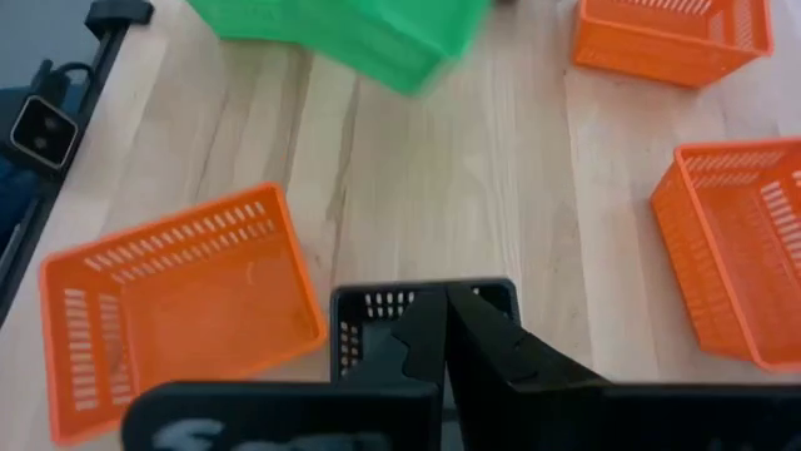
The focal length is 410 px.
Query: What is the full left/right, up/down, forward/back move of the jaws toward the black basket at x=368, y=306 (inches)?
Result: Left: 1.3 in / down: 3.0 in / forward: 4.7 in.
